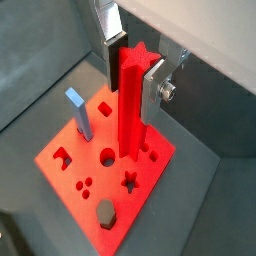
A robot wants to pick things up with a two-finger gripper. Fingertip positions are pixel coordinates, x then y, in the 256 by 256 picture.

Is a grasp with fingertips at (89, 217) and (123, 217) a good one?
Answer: Yes

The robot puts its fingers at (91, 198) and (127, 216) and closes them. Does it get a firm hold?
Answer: Yes

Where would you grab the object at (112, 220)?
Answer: [[94, 227], [119, 205]]

